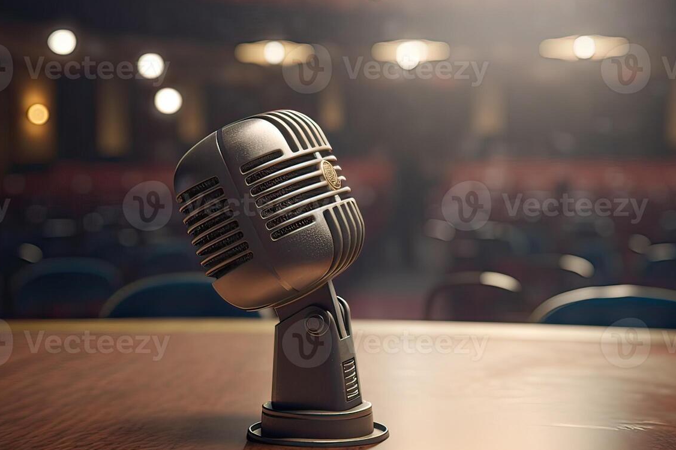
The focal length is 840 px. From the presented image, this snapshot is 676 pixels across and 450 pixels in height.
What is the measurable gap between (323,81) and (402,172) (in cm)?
290

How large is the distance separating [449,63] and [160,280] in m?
10.3

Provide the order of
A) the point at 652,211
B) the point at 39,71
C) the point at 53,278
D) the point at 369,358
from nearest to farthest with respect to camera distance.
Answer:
the point at 369,358
the point at 53,278
the point at 652,211
the point at 39,71

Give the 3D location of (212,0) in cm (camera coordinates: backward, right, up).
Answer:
(-989, -147, 263)

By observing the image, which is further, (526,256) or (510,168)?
(510,168)

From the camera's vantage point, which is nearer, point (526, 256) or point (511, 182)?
point (526, 256)

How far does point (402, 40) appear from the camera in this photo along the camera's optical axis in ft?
34.3

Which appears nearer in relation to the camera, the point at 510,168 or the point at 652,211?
the point at 652,211

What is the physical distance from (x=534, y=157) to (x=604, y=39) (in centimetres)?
225

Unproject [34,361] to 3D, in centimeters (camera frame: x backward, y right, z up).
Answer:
(-136, -49, -22)

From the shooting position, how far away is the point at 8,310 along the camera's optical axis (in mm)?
4660

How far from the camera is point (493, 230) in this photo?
615 centimetres

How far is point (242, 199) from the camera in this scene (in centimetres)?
84

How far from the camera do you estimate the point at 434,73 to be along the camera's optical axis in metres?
12.6

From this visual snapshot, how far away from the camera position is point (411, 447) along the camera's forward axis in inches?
34.0

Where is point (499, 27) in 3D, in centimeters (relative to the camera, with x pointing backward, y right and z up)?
(-1054, 203, 248)

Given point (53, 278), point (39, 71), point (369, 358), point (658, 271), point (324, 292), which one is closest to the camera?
point (324, 292)

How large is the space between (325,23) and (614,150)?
17.3 ft

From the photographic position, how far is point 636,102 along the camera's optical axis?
12803mm

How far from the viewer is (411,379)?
1228mm

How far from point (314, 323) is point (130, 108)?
11.7 m

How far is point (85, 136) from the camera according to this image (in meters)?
11.9

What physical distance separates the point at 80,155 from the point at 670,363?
36.9 feet
